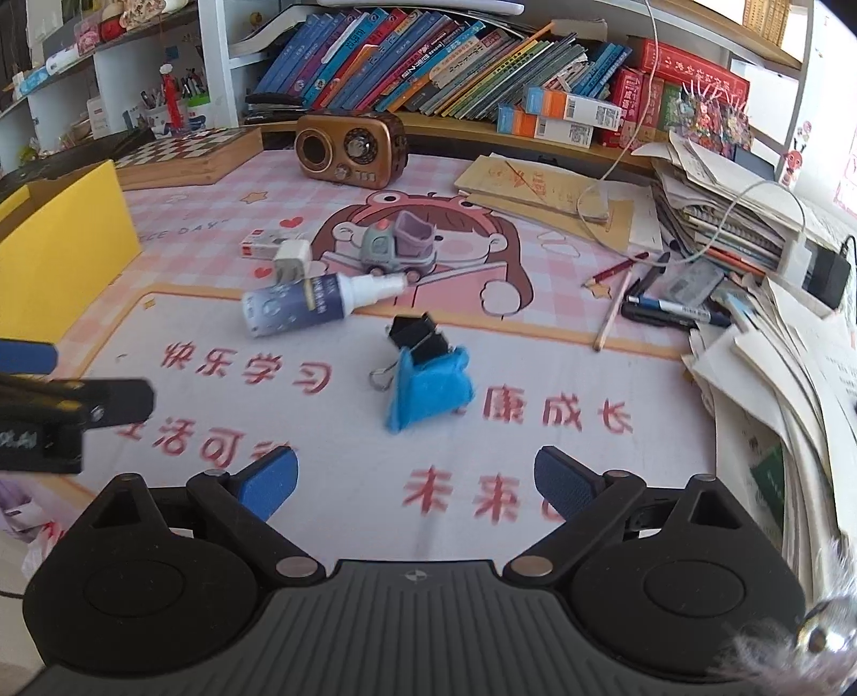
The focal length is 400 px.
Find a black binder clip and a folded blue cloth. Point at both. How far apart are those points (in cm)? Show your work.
Black binder clip: at (418, 335), depth ~ 22.9 cm
Folded blue cloth: at (429, 391), depth ~ 21.6 cm
Difference across the image ~ 3.2 cm
Depth difference = 22.9 - 21.6 = 1.3 cm
Distance = sqrt(difference across the image**2 + depth difference**2) = sqrt(3.2**2 + 1.3**2) = 3.5 cm
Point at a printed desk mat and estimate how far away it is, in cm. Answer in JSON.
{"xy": [652, 424], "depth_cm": 22.8}
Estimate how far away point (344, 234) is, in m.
0.372
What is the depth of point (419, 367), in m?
0.218
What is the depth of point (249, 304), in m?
0.253
